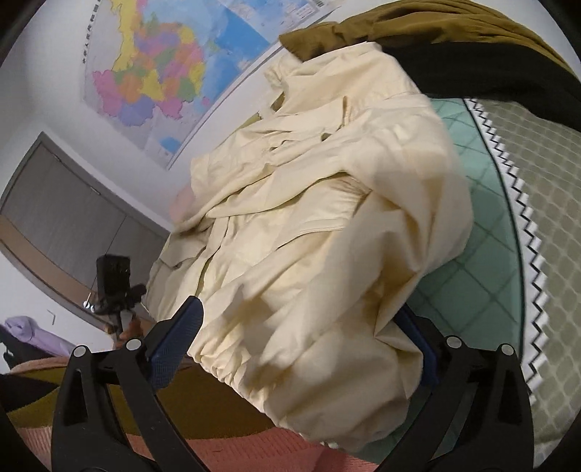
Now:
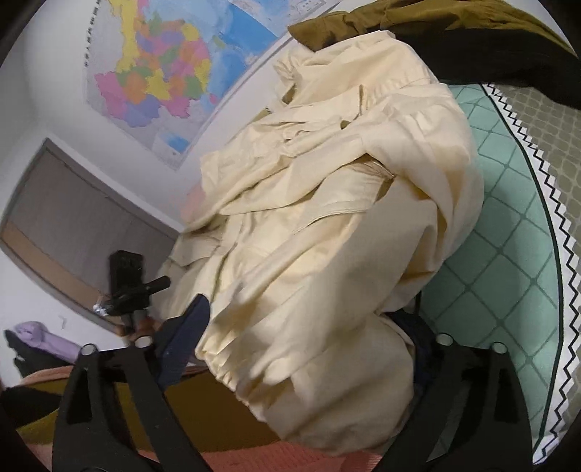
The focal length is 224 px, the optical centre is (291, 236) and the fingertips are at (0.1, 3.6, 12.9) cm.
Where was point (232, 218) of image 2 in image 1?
[218, 221]
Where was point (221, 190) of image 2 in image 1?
[209, 194]
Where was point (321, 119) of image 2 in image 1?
[305, 129]
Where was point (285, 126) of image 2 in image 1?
[271, 134]
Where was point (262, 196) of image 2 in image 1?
[245, 200]
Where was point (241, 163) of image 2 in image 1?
[229, 168]
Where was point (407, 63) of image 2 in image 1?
[390, 76]
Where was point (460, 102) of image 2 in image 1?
[440, 116]
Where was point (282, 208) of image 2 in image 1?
[263, 213]
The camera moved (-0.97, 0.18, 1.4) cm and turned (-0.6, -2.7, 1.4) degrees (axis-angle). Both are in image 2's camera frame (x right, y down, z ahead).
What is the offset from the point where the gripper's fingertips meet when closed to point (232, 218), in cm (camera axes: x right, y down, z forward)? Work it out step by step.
Same point in image 1: (218, 221)
Lens distortion: small
With the camera's turn undone = (218, 221) rotated by (0.6, 2.7, -1.4) degrees = (229, 221)
Shift in x = 229 − 232 = -3 px, too small to triangulate
Depth ≈ 28.9 cm
Right of the camera ≈ -7.8 cm
Down from the camera ≈ -2.4 cm
From the fingertips = (right, down, depth) − fingertips = (-7.8, -2.4, 28.9) − (0.1, 3.6, 12.9) = (-7.9, -6.0, 16.0) cm
Between the fingers? no
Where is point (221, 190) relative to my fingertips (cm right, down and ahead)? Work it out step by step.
Same point in image 1: (209, 194)
Lens distortion: small
With the camera's turn undone = (209, 194) rotated by (0.6, 2.7, -1.4) degrees = (220, 194)
Shift in y = 194 − 190 = 4 px, too small to triangulate
Depth ≈ 33.8 cm
Right of the camera ≈ -11.2 cm
Down from the camera ≈ -7.3 cm
From the fingertips = (right, down, depth) − fingertips = (-11.2, -7.3, 33.8) − (0.1, 3.6, 12.9) = (-11.3, -10.9, 20.9) cm
Between the fingers? no
